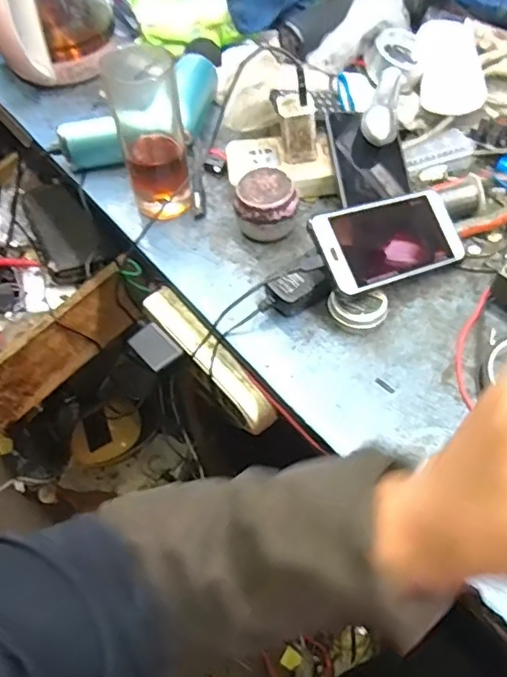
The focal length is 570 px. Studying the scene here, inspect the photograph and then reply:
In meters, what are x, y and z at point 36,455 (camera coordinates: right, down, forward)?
(-0.506, 0.272, 1.353)

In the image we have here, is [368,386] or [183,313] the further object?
[183,313]

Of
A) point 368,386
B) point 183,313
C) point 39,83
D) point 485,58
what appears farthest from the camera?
point 39,83

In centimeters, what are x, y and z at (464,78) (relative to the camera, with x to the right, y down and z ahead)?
(23.1, -28.5, 62.3)

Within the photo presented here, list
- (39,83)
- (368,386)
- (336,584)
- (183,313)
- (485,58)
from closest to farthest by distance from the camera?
(336,584) < (368,386) < (183,313) < (485,58) < (39,83)

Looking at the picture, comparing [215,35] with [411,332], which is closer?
[411,332]

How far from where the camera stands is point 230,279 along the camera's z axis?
557 millimetres

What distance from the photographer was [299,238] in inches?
22.76

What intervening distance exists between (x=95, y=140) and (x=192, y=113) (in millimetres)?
114

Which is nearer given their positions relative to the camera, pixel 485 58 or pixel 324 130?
pixel 324 130

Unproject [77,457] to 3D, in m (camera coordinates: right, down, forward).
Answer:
(-0.362, 0.245, 1.194)

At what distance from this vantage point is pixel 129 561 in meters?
0.33

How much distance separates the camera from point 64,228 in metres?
0.73

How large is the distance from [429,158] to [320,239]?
0.706ft

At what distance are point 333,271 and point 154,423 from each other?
2.654 ft

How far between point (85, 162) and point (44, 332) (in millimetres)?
201

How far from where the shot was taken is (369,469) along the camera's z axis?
306 mm

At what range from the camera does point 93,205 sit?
0.66 m

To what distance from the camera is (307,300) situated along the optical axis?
0.51m

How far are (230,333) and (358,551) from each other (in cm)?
28.3

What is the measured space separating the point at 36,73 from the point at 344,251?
503 mm

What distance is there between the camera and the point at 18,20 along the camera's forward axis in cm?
69.1

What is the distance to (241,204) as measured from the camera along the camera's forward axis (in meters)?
0.55
